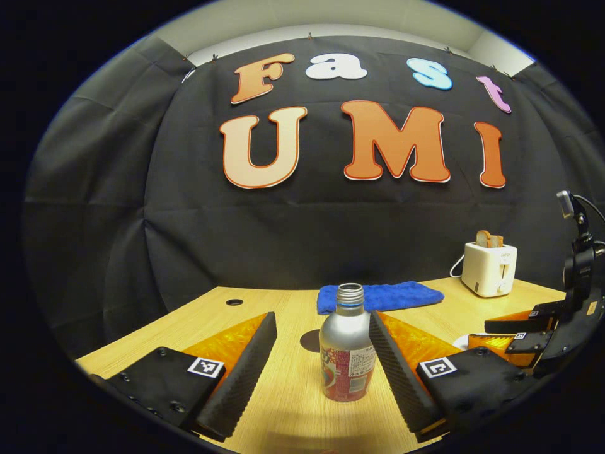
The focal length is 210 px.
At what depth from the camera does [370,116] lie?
51.8 centimetres

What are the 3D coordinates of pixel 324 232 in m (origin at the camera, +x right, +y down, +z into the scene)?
(0.062, 0.017, 0.577)

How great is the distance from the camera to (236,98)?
0.57m

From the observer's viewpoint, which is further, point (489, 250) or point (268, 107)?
point (268, 107)

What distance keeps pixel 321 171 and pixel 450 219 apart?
473 mm

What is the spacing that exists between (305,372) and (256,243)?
17.35 inches

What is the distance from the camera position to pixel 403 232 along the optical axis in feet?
1.88

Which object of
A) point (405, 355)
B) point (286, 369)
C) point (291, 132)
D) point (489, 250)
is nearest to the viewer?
point (405, 355)

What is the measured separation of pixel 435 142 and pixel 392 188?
262 millimetres

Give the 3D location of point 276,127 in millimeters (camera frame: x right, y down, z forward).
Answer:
(-84, -348, 549)

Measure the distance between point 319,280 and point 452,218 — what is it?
0.51m

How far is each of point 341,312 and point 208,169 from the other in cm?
63.2

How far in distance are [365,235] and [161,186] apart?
0.74 m

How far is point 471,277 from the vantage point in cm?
43.8

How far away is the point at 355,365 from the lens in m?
0.15

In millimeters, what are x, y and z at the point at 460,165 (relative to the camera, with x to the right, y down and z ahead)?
(549, -254, 518)

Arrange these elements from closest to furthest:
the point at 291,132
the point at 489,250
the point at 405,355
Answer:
the point at 405,355 → the point at 489,250 → the point at 291,132

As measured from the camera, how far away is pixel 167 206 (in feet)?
1.99

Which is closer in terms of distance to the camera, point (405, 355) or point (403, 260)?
point (405, 355)

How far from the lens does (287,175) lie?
56.1 cm

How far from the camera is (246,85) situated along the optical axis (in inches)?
22.15

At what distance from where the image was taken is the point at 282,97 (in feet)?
1.76

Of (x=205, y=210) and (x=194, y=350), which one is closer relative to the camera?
(x=194, y=350)
